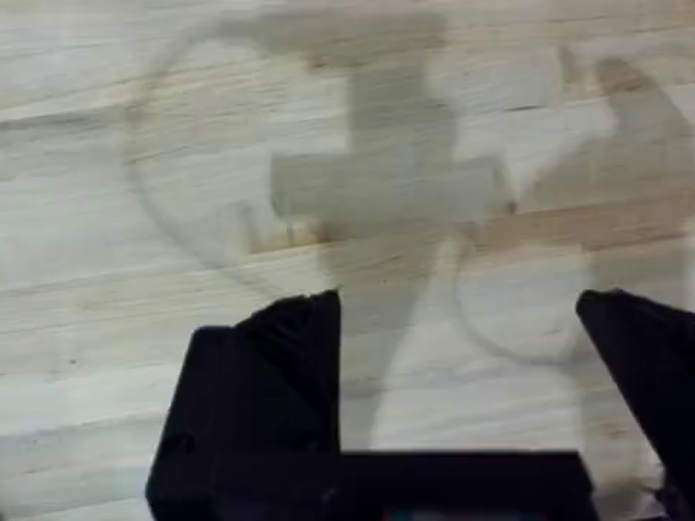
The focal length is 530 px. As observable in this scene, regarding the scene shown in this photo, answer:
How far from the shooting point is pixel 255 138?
0.439 meters

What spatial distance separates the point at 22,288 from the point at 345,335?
0.287 metres

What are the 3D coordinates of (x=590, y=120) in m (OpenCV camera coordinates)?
(0.209, -0.120, 0.458)

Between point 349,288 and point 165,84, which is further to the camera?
point 349,288

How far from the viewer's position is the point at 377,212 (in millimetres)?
464

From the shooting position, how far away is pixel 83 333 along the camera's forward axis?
0.471 metres

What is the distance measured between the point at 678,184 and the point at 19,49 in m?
0.565

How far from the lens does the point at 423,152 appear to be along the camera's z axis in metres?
0.454

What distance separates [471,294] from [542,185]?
115 mm

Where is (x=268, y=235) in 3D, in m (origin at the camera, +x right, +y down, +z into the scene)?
(-0.069, -0.022, 0.461)

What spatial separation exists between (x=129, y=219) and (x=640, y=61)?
452 mm

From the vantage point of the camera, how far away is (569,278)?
1.624 ft

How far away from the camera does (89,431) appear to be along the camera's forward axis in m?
0.498

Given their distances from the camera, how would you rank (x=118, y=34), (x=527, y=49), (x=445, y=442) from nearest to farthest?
(x=118, y=34) < (x=527, y=49) < (x=445, y=442)

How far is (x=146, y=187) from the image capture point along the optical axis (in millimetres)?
442

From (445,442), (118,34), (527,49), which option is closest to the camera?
(118,34)

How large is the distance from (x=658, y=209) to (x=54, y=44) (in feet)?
1.740

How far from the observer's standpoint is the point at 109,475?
1.680 feet

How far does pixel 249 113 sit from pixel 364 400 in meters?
0.285

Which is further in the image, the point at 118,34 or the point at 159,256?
the point at 159,256

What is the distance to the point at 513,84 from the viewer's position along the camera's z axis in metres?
0.445

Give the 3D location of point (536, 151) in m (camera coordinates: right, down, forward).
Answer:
(0.164, -0.095, 0.461)
